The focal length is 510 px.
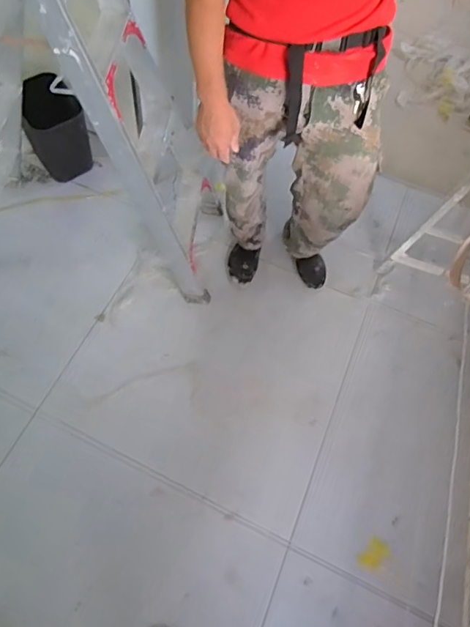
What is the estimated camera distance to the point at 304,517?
1.458 m

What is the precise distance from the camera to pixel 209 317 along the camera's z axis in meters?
1.667

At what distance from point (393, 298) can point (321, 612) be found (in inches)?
36.87

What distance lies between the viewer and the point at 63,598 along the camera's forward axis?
1344mm

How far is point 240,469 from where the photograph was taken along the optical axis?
1469mm

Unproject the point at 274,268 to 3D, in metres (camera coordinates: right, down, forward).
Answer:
(0.133, -0.159, 1.749)

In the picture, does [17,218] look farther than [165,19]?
Yes

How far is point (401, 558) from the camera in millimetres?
1419

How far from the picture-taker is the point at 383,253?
185.8cm

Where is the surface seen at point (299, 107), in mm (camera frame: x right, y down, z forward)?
(134, -432, 1027)

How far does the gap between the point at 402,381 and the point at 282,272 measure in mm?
507

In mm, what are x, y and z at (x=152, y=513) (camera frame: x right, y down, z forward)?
(-216, 512, 1418)

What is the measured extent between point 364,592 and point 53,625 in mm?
759

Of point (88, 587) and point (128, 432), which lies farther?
point (128, 432)

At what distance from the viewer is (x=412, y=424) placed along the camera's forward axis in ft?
5.108

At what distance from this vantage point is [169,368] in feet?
5.214

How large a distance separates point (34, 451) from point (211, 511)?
1.676 ft

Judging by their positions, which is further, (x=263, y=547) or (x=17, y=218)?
(x=17, y=218)

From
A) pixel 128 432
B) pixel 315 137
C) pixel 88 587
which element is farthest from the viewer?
pixel 128 432

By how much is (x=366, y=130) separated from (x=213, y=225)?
757mm

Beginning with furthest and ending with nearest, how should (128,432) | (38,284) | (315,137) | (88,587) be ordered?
1. (38,284)
2. (128,432)
3. (88,587)
4. (315,137)

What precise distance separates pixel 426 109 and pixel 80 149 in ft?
4.975

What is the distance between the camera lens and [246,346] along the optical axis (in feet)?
5.387
